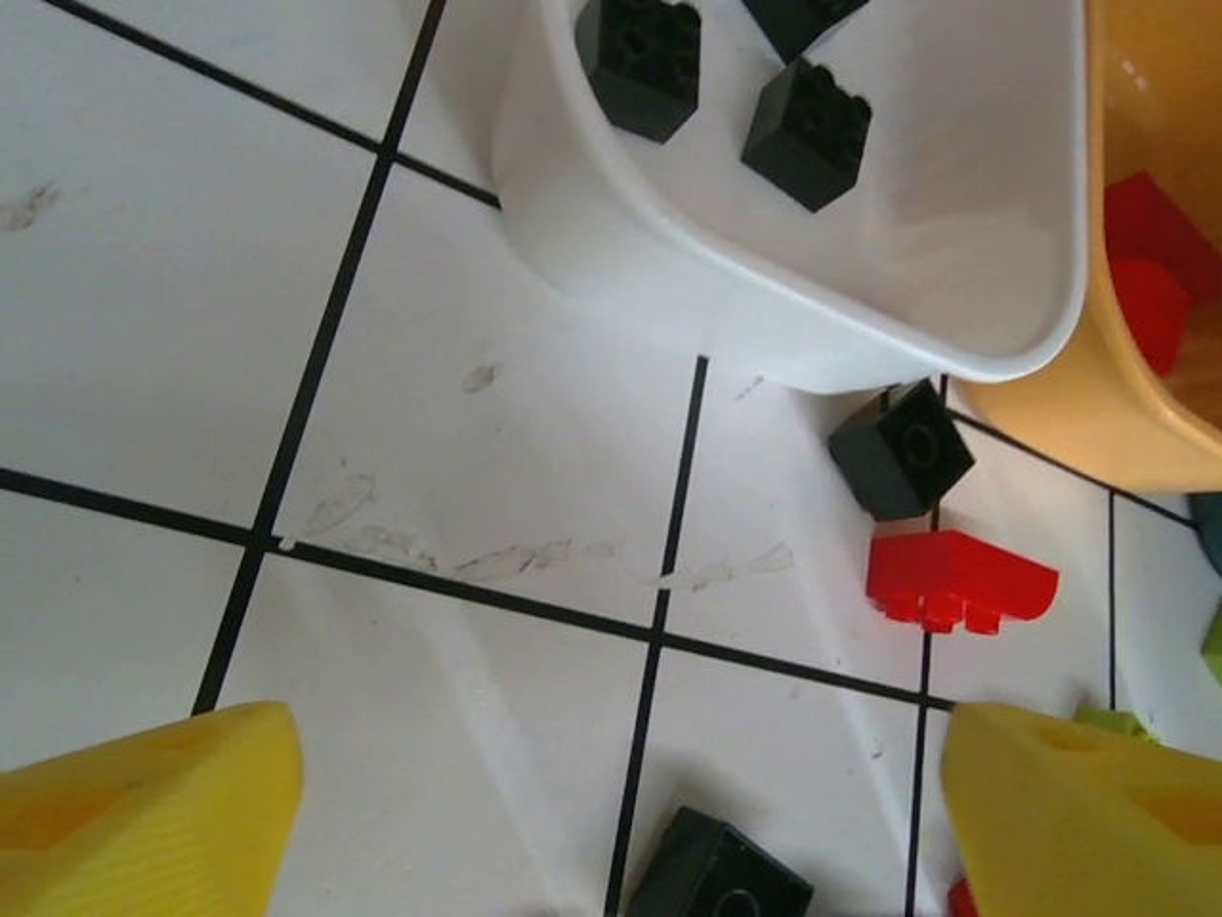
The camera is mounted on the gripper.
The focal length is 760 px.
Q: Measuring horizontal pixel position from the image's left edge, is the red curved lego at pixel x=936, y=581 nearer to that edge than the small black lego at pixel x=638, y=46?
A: no
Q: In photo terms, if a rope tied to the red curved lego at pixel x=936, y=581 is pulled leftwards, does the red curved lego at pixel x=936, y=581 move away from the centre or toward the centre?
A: toward the centre
